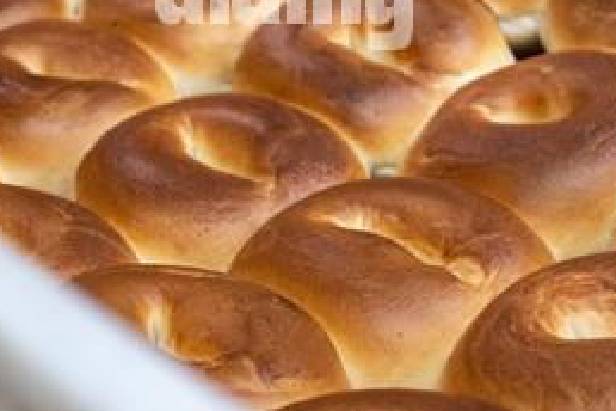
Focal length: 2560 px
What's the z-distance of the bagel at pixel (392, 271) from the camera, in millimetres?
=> Close to 879 mm.
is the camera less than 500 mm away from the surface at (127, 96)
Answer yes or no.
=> No.
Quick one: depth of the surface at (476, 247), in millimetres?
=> The depth is 898 mm.
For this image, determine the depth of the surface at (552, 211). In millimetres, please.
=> 941 mm, roughly.
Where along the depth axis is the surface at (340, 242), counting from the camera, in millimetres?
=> Somewhere near 892 mm.
